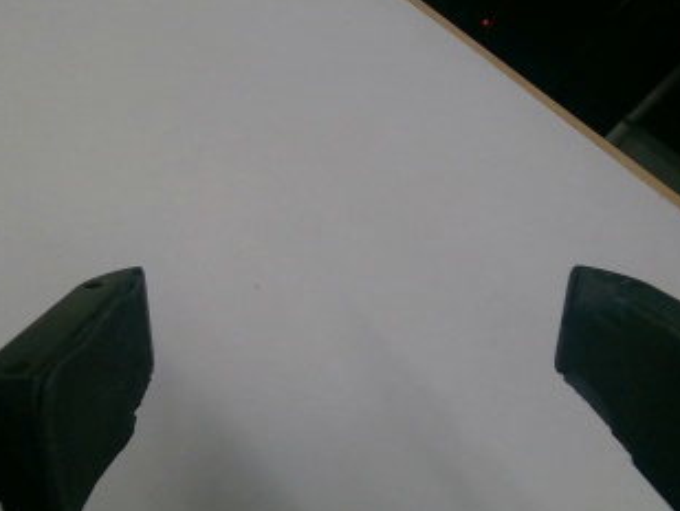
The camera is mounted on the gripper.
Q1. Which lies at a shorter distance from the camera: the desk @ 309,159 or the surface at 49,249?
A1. The surface at 49,249.

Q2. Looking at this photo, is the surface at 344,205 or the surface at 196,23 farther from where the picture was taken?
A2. The surface at 196,23.

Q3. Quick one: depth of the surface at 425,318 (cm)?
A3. ~19.4 centimetres.

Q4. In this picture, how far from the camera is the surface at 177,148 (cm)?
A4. ~20.0 centimetres.

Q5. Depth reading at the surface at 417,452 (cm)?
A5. ~15.3 centimetres.

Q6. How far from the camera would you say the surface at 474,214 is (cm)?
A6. ~26.1 centimetres.

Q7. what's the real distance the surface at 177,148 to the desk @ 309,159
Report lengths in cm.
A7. ~6.3 centimetres.

